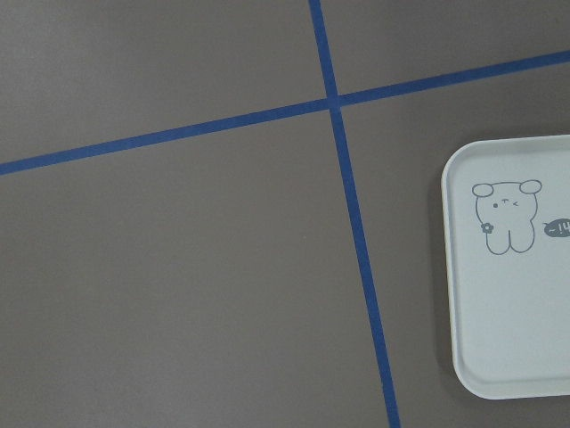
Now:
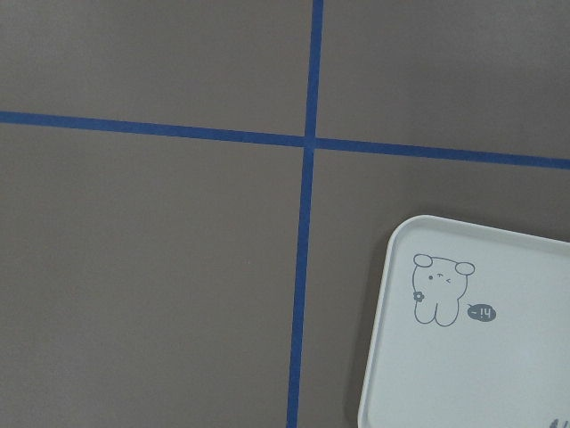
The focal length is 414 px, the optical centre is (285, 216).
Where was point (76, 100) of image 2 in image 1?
[102, 126]
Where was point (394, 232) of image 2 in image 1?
[444, 168]
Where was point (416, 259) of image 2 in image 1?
[475, 190]
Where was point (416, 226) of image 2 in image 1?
[467, 156]
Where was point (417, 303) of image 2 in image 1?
[487, 235]
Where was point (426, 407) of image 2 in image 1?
[523, 339]
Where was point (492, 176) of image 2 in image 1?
[537, 81]
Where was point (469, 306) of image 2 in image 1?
[545, 224]
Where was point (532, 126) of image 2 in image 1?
[567, 16]
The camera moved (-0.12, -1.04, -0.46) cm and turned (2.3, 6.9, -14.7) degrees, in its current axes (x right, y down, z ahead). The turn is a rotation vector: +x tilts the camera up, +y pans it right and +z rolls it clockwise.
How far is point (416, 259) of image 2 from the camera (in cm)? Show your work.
Same point in image 1: (475, 190)
Lens distortion: small
Without the rotation = (475, 190) rotated by (-2.3, -6.9, 14.7) degrees = (416, 248)
Parallax in y = 248 − 259 = -11 px
Pixels from centre = 248 − 216 = 32 px
Depth = (focal length × move down − pixels from centre × move ahead) / parallax = (414 × (-1.04) − 32 × (-0.46)) / (-11) = (-430.56 − (-14.72)) / (-11) = -415.84 / (-11) = 37.8 cm
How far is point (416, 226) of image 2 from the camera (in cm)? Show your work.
Same point in image 1: (467, 156)
Lens distortion: small
Without the rotation = (467, 156) rotated by (-2.3, -6.9, 14.7) degrees = (417, 215)
Parallax in y = 215 − 226 = -11 px
Pixels from centre = 215 − 216 = -1 px
Depth = (focal length × move down − pixels from centre × move ahead) / parallax = (414 × (-1.04) − (-1) × (-0.46)) / (-11) = (-430.56 − 0.46) / (-11) = -431.02 / (-11) = 39.2 cm
